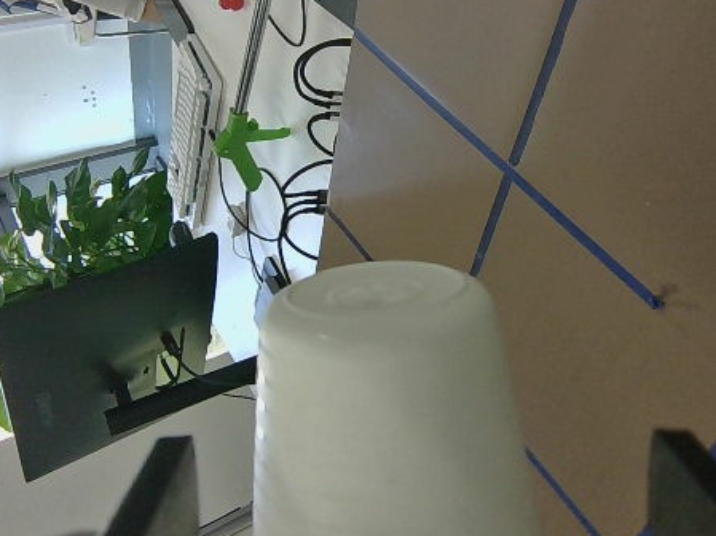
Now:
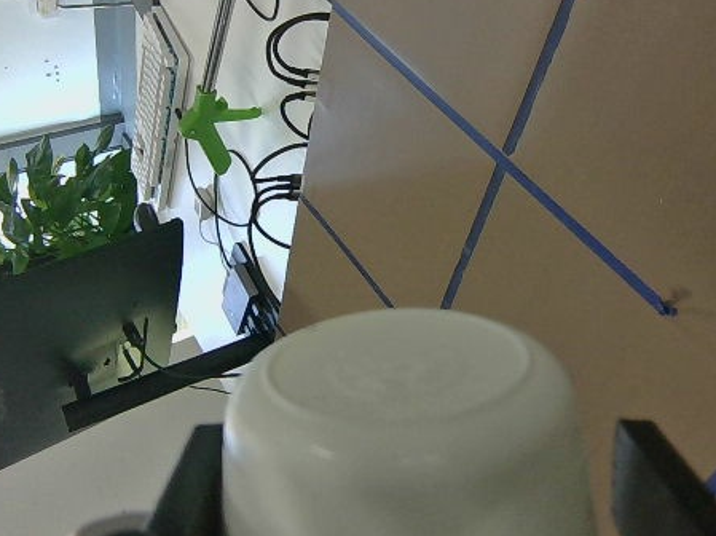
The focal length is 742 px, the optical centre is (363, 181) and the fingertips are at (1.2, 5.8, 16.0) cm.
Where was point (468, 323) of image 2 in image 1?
[430, 268]
